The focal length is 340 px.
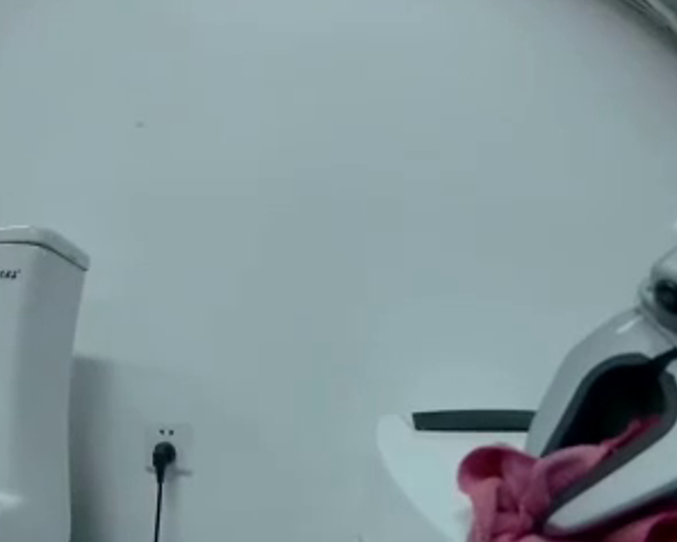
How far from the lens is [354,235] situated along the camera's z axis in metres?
0.723

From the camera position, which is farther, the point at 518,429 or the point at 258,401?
the point at 258,401

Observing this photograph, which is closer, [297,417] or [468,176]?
[297,417]

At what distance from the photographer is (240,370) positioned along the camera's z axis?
615mm

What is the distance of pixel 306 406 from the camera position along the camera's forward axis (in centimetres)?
59.6

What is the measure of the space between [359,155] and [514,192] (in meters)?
0.379

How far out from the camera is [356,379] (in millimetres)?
617

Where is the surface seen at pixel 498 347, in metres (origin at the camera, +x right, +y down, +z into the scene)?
(0.324, 0.150, 0.653)

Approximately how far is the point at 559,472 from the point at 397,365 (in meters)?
0.532

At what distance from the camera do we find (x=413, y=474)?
216 mm

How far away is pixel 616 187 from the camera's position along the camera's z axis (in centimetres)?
86.8

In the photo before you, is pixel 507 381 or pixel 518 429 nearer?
pixel 518 429

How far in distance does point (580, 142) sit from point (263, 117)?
0.880m

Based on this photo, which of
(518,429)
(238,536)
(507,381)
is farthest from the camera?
(507,381)

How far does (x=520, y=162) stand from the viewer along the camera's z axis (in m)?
0.842

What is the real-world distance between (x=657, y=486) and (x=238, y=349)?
63.2cm

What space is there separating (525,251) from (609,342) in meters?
0.689

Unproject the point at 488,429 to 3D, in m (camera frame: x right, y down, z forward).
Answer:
(0.168, 0.183, 0.347)

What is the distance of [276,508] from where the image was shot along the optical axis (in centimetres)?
52.5

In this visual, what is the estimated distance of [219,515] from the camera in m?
0.518

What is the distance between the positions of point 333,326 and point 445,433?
0.343 metres

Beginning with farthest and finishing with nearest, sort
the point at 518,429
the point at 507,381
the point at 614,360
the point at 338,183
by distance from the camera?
the point at 338,183 > the point at 507,381 > the point at 518,429 > the point at 614,360

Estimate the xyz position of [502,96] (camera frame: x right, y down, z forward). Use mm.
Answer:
(423, -533, 929)
